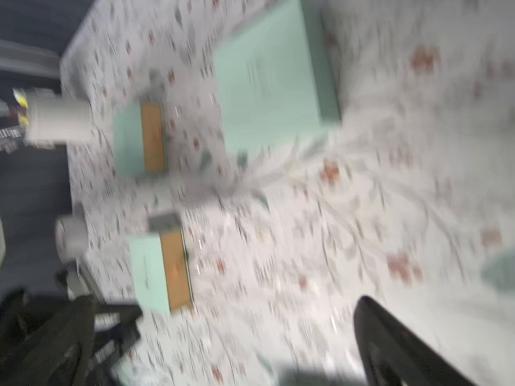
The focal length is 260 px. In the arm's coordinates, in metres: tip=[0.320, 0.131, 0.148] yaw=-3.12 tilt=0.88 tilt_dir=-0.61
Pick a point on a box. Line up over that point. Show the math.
Box: pixel (272, 68)
Spot straight below the gripper: (361, 237)
Offset right in the image ≈ -0.052 m
Offset up in the image ≈ 0.121 m
Image right, in the arm's axes = (cos(yaw), sin(yaw)) = (cos(-3.12), sin(-3.12)) = (-1.000, -0.022)
Image up, in the arm's axes = (-sin(yaw), cos(yaw)) = (0.022, -1.000)
Move = offset right × image right + offset up × image up = -0.052 × (-1.000, -0.022) + 0.121 × (0.022, -1.000) = (0.055, -0.120) m
Target = tip + move = (0.320, 0.131) + (0.055, -0.120) = (0.375, 0.011) m
Length of the move = √(0.055² + (-0.120)²) = 0.132 m
Lined up to begin with (within 0.02 m)? 0.132 ≥ 0.02, so no
